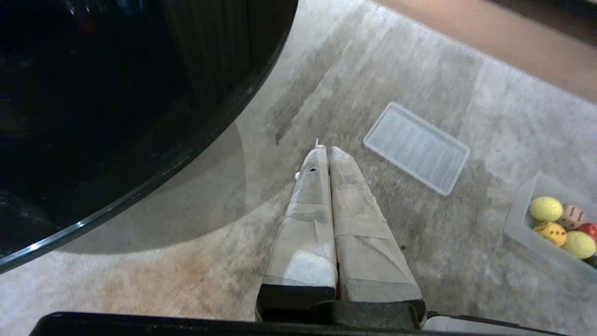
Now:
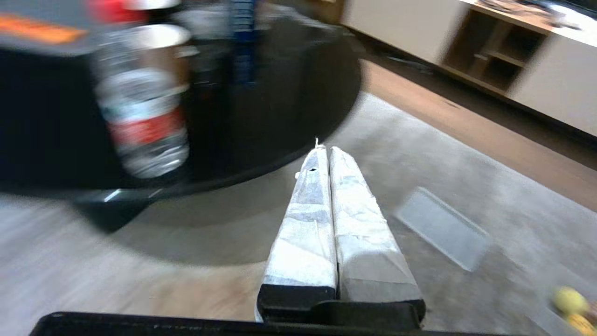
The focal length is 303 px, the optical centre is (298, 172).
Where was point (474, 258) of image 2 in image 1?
[451, 178]
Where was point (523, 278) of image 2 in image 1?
[501, 191]
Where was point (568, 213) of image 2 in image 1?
[553, 105]
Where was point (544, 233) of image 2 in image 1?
[526, 134]
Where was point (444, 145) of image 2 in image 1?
[418, 40]
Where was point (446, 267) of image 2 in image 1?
[422, 195]
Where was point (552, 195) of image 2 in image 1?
[537, 85]
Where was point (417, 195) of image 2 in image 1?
[388, 113]
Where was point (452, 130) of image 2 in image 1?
[427, 18]
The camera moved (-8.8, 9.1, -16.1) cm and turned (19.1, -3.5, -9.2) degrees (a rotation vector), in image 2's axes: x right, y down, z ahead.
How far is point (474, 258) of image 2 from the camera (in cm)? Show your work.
In image 1: (451, 178)
Lens distortion: small
Without the rotation = (451, 178) rotated by (-19.1, 3.5, 9.2) degrees = (477, 315)
Shift in y = 315 − 258 = 57 px
Pixels from centre = 315 − 172 = 143 px
Depth = (focal length × move down − pixels from centre × move ahead) ÷ shift = (303 × 9.1 − 143 × (-16.1)) ÷ 57 = (2757.3 − (-2302.3)) ÷ 57 = 5059.6 ÷ 57 = 88.8 cm
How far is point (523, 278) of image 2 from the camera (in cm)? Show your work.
In image 1: (501, 191)
Lens distortion: small
Without the rotation = (501, 191) rotated by (-19.1, 3.5, 9.2) degrees = (537, 343)
Shift in y = 343 − 278 = 65 px
Pixels from centre = 343 − 172 = 171 px
Depth = (focal length × move down − pixels from centre × move ahead) ÷ shift = (303 × 9.1 − 171 × (-16.1)) ÷ 65 = (2757.3 − (-2753.1)) ÷ 65 = 5510.4 ÷ 65 = 84.8 cm
